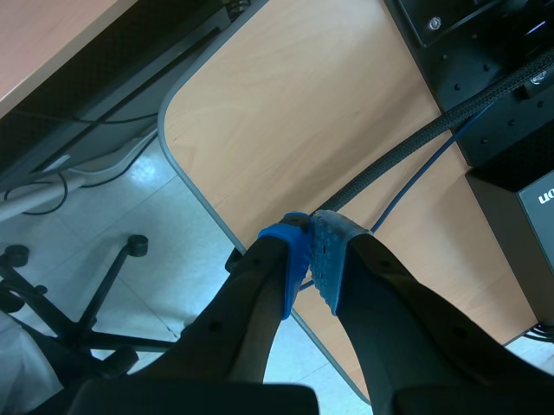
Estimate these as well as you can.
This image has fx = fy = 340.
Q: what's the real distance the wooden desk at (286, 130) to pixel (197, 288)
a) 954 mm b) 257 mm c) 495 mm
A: a
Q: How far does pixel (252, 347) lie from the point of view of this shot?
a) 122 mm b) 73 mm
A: b
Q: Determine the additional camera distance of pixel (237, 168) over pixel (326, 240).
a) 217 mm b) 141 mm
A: a
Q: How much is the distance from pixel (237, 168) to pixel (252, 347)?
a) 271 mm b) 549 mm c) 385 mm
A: a
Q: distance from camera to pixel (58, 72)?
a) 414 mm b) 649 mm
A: a
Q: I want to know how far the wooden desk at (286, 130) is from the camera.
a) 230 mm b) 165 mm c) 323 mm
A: c
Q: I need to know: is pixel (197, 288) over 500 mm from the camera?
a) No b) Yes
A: b
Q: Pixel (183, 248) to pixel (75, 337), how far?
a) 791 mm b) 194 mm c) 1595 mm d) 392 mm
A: d
